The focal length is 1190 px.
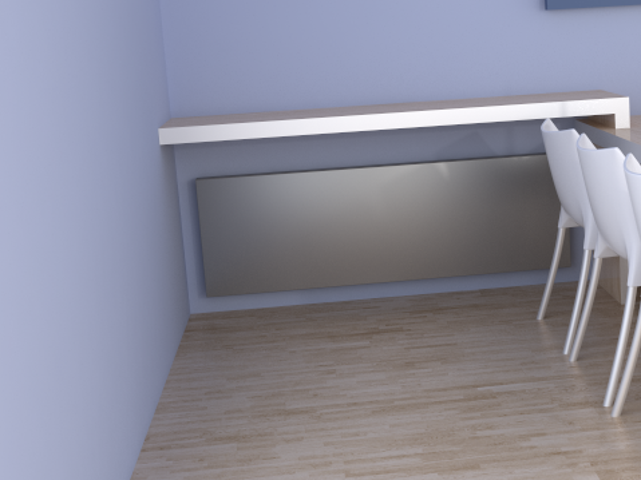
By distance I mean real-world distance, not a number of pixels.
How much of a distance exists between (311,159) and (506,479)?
7.36 feet

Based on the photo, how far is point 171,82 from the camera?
499cm

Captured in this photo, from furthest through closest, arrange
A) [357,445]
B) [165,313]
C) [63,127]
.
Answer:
[165,313], [357,445], [63,127]

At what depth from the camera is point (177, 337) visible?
4.66 metres

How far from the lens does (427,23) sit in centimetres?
496

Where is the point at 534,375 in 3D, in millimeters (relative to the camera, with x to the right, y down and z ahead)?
(717, 454, 3937)

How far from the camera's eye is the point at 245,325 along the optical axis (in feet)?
16.1

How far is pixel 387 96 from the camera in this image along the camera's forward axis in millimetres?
5015

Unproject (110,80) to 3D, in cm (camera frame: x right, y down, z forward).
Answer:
(-61, -47, 355)

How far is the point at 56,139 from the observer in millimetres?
2751

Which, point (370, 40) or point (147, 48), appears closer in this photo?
point (147, 48)

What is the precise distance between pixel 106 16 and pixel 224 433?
1.29 metres

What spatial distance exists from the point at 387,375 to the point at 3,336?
6.82 ft

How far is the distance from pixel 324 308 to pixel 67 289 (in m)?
2.41

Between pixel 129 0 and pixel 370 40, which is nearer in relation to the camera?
pixel 129 0

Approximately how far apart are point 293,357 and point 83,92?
159 cm

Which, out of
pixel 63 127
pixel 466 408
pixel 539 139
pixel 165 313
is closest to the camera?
pixel 63 127

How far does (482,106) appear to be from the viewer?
4595 mm

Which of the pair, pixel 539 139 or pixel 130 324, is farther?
pixel 539 139

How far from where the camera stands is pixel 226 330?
191 inches

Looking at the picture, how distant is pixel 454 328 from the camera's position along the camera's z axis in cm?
459

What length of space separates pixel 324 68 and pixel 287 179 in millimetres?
491

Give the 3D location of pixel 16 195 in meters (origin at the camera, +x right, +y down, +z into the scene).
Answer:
(-0.58, -0.09, 2.35)
